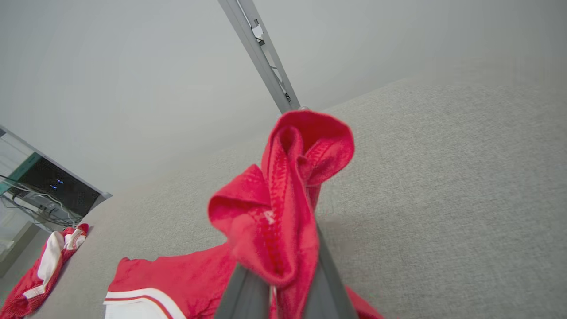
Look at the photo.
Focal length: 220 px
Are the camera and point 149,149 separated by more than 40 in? Nope.
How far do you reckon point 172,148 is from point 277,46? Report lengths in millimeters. My estimate is 543 mm.
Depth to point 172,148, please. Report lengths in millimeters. 831 mm.
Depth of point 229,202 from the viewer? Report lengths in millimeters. Roughly 85 mm from the viewpoint.
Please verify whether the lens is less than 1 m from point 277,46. Yep.
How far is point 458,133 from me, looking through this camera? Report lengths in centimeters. About 23.5 cm from the camera.
